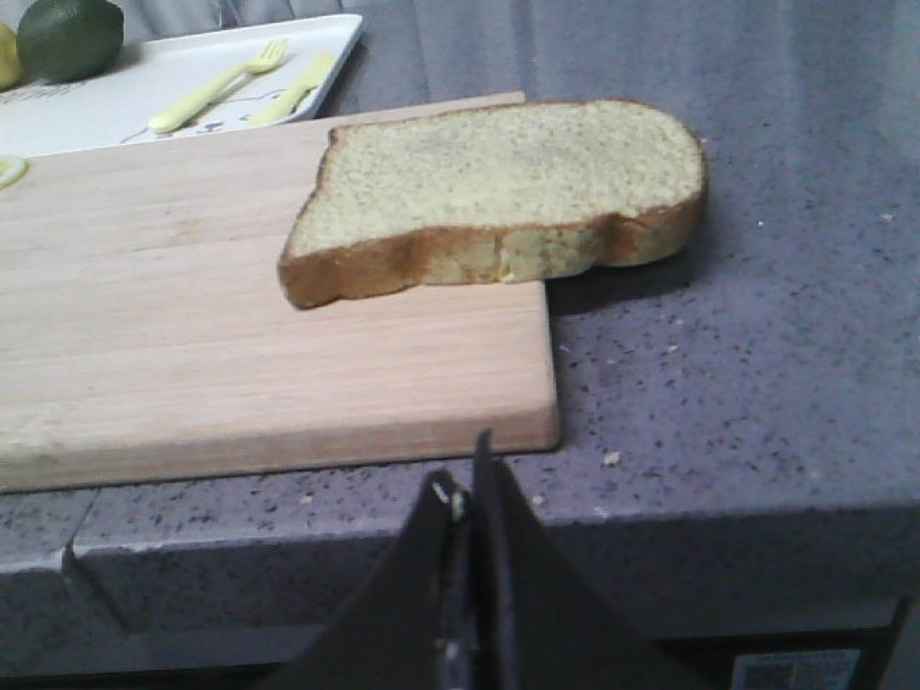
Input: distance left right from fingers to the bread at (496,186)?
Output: right: 10 millimeters
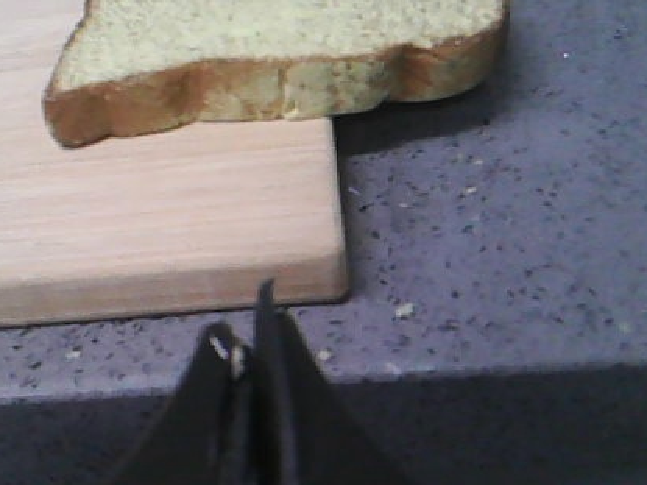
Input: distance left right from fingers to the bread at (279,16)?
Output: right: 10 millimeters
